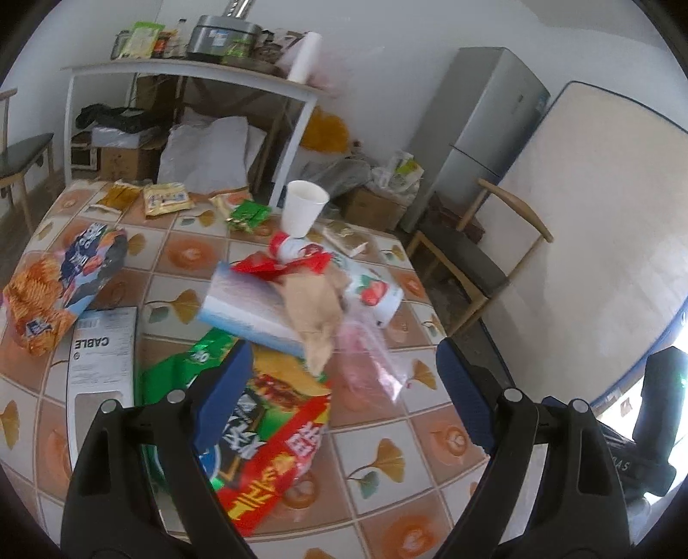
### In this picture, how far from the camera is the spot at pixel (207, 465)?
roughly 12.8 centimeters

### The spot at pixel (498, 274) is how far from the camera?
roughly 100.4 centimeters

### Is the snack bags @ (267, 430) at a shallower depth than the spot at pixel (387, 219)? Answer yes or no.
yes

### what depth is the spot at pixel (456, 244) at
roughly 104.5 centimeters

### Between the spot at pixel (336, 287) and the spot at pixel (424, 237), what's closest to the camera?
the spot at pixel (336, 287)

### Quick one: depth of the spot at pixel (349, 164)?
roughly 141.6 centimeters

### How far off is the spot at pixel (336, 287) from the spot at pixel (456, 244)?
roughly 87.6 centimeters

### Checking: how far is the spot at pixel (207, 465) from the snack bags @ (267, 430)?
roughly 5.6 centimeters

